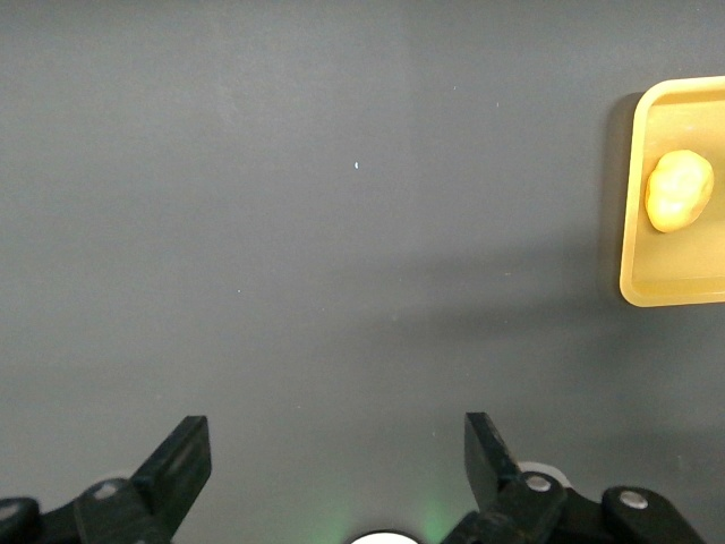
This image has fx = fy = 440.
In this image, the depth of the point at (650, 217) is roughly 50.5 cm.
Looking through the camera, the point at (576, 235) is about 53.3 cm away.
The z-distance from the camera to the point at (391, 475) is 61.2 cm.
